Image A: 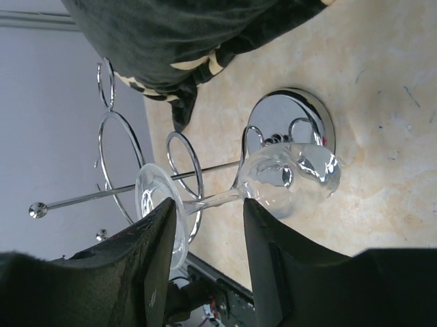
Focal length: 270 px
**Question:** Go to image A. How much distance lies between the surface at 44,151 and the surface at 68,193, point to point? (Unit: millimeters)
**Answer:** 137 millimetres

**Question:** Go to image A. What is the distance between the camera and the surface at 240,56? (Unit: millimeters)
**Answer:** 430 millimetres

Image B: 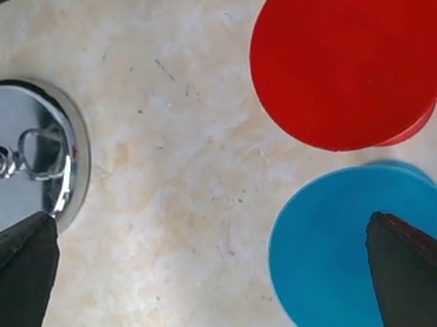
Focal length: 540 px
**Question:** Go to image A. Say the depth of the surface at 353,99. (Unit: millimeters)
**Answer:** 290 millimetres

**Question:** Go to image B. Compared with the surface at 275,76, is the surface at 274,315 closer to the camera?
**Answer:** nope

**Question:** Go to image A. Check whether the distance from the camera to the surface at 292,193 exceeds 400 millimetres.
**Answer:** nope

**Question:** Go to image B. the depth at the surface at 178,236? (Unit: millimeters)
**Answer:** 428 millimetres

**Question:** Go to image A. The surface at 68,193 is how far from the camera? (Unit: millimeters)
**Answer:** 796 millimetres

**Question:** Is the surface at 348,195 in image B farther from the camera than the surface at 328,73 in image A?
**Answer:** nope

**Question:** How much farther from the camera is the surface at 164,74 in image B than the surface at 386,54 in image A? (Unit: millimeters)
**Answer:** 175 millimetres

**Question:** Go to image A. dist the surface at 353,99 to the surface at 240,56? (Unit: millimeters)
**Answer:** 207 millimetres

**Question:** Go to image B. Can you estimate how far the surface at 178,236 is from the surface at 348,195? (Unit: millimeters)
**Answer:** 226 millimetres

